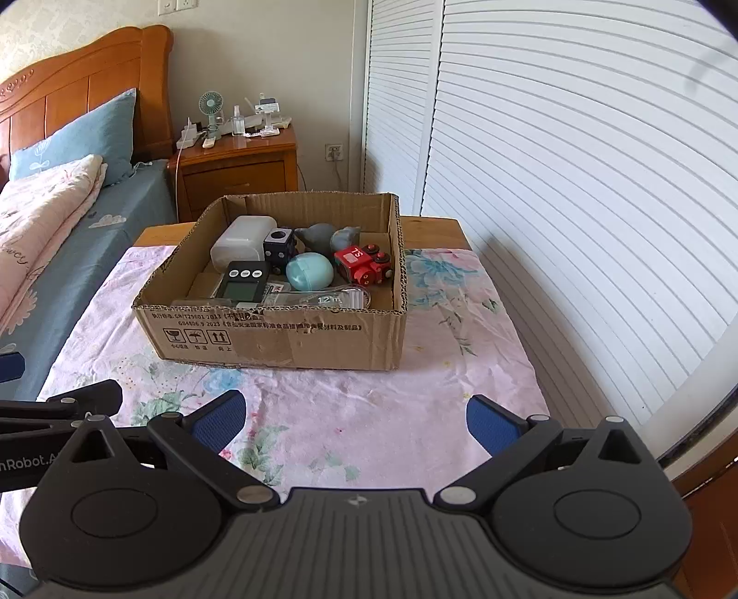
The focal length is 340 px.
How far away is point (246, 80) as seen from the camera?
116.0 cm

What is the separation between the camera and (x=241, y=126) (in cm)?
115.6

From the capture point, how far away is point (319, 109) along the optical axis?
1.34 metres

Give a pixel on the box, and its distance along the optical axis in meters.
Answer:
(281,338), 0.286 meters

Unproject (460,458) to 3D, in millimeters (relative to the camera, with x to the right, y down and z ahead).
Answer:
(84, 116, 255)

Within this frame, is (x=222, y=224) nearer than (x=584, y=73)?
No

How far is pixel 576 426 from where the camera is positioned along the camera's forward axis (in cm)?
41.7

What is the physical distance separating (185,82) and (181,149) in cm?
35.7

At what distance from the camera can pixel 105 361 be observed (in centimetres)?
31.2

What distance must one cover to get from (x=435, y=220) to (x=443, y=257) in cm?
11.9

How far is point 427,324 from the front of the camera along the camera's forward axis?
366 millimetres

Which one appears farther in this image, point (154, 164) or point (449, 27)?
point (154, 164)

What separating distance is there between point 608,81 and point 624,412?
406 mm

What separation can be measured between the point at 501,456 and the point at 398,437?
0.21 m

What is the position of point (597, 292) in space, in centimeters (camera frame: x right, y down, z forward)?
(30.9, -3.0, 36.3)

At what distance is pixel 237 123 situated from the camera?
44.84 inches

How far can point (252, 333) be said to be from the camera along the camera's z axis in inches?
11.17
